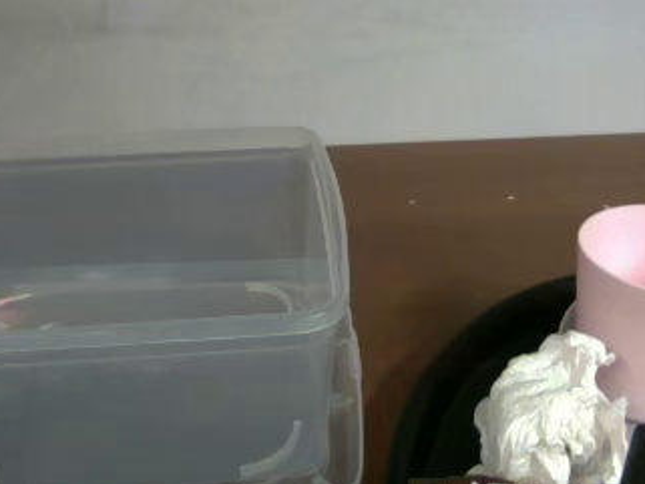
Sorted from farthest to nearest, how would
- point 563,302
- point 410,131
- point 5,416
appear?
1. point 410,131
2. point 563,302
3. point 5,416

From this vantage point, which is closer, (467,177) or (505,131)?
(467,177)

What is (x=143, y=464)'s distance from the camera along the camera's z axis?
0.28 m

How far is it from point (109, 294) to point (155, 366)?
190mm

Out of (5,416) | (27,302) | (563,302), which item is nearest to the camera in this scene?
(5,416)

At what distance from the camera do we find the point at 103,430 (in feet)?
0.88

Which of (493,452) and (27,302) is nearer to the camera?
(493,452)

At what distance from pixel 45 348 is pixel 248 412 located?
83 millimetres

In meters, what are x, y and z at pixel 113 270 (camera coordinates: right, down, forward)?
(-0.138, 0.018, 0.429)

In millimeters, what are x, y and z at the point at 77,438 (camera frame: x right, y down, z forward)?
(-101, 81, 268)

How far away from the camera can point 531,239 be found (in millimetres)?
467

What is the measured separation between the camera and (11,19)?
0.55m

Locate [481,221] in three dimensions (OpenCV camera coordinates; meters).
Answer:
(0.119, -0.015, 0.492)

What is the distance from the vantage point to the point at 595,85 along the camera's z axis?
61.7cm

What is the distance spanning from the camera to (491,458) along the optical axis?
0.28 metres

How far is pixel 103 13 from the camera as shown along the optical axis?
1.820 ft

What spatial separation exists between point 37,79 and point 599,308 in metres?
0.51

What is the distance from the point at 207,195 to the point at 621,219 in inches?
9.12

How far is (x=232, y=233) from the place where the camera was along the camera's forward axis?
41.7cm

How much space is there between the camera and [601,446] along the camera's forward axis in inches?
10.70

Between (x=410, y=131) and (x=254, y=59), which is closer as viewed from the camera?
(x=254, y=59)

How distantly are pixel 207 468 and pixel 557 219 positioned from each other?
328 millimetres

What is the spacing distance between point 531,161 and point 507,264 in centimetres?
17.7
